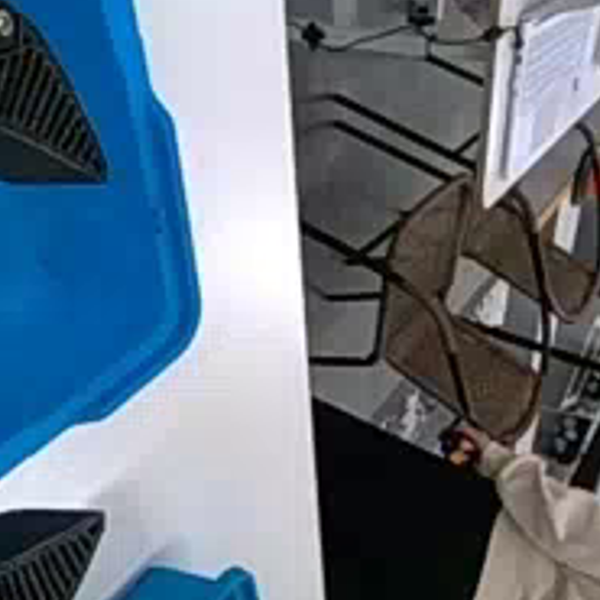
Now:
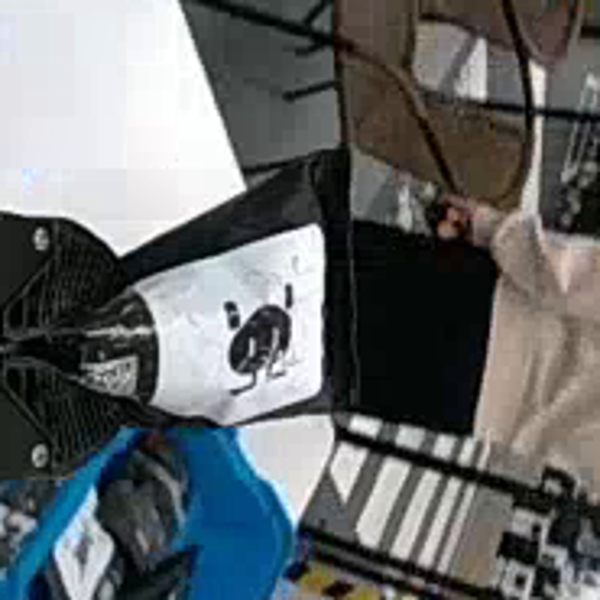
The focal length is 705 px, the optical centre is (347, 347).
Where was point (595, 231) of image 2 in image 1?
[593, 481]
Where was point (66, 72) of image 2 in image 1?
[213, 326]
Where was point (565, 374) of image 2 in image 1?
out of view
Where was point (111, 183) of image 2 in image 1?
[218, 408]
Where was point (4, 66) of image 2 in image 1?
hidden
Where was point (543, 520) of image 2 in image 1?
out of view
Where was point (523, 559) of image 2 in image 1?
out of view
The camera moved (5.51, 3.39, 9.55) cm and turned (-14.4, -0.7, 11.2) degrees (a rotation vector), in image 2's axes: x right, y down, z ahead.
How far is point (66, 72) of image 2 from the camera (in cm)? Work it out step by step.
Same point in image 1: (213, 326)
Lens distortion: small
Corrected for the turn = (213, 326) rotated by (14.4, 0.7, -11.2) degrees = (198, 172)
Parallax in x = 198 - 66 = 132 px
Pixels from centre = 198 - 347 = -149 px
Depth = (focal length × move right - pixels from centre × move ahead) / parallax = (705 × 5.51 - (-149) × 9.55) / 132 = (3884.55 - (-1422.95)) / 132 = 5307.5 / 132 = 40.2 cm
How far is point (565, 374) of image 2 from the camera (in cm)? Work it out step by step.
Same point in image 1: out of view, so can't triangulate
Depth ≈ 114.9 cm
